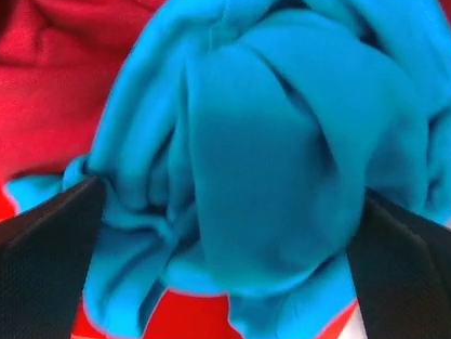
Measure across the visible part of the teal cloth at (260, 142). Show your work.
Physical size ≈ 8.5 cm
Edge pixels: (151, 20), (348, 240)
Size in pixels = √((348 − 151)² + (240 − 20)²) = 295 px
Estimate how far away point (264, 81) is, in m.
0.114
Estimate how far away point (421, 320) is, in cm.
8.5
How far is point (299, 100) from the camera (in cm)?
11.5
